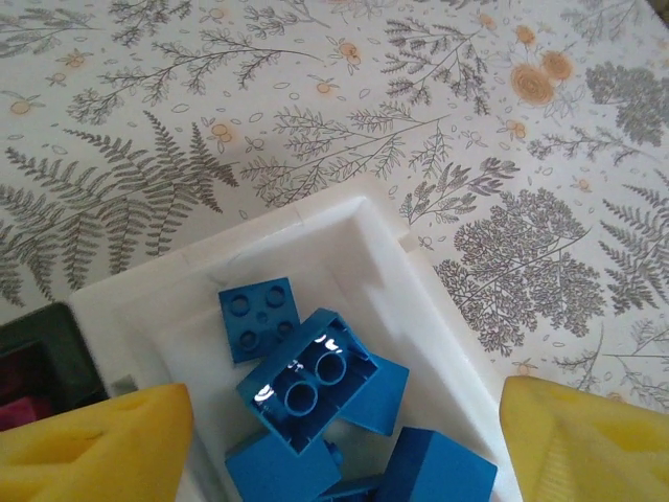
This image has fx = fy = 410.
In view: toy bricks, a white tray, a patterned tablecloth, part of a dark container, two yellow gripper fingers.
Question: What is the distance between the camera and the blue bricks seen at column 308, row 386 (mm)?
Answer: 157 millimetres

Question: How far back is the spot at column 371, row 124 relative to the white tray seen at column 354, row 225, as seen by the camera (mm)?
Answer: 101 millimetres

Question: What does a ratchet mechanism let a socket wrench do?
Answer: It lets the wrench turn a fastener in one direction while swinging back freely in the other.

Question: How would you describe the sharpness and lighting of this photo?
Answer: Slightly soft, with dim, uneven light

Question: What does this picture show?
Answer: Blue toy bricks sit in a white tray on a plant-patterned cloth, with yellow gripper fingers at the lower edges and part of a dark container on the left.

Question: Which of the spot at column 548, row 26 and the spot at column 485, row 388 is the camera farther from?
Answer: the spot at column 548, row 26

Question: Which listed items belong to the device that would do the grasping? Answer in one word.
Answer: Fingers

